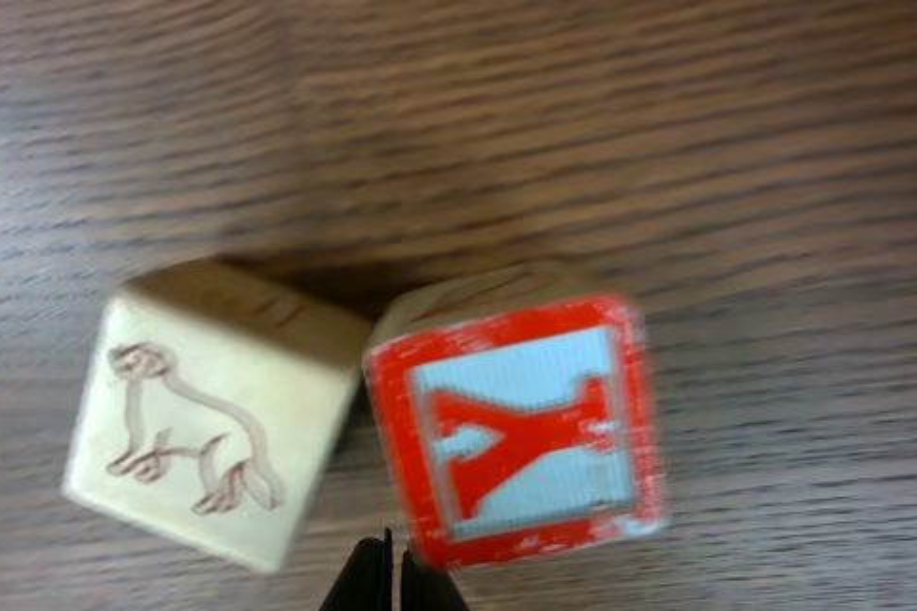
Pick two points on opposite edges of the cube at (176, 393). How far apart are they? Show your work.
Real size ≈ 3.0 cm
Opposite edges: (92, 361), (330, 452)
Apparent size = √((330 − 92)² + (452 − 361)²) = 255 px
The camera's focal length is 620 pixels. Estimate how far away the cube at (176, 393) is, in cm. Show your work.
Depth = focal length × real size / apparent size = 620 × 3.0 / 255 = 7.3 cm
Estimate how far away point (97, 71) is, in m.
0.09
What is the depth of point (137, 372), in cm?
7.2
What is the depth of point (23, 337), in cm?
10.5
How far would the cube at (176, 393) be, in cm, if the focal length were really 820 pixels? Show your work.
Depth = focal length × real size / apparent size = 820 × 3.0 / 255 = 9.6 cm
